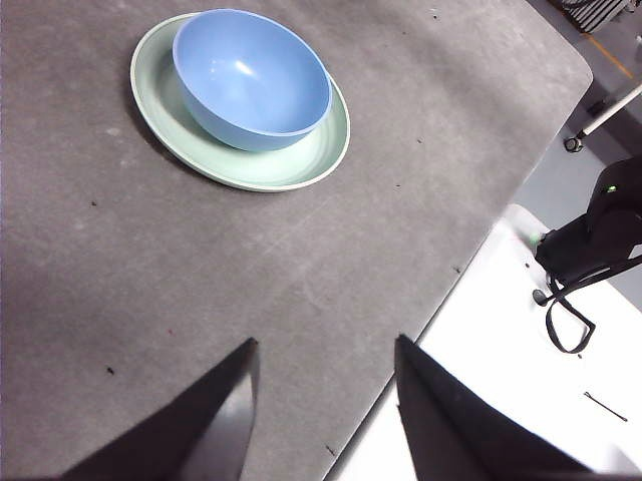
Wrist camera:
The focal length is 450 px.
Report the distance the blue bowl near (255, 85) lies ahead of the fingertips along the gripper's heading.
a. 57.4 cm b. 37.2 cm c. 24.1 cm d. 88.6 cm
b.
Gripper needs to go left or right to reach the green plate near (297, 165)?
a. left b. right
a.
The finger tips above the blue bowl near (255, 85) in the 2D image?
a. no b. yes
a.
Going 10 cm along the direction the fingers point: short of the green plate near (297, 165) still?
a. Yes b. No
a.
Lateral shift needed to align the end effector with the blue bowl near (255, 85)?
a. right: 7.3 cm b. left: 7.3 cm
b.
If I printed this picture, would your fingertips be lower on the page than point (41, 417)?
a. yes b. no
b.
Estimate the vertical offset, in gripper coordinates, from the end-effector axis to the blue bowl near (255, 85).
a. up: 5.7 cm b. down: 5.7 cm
a.
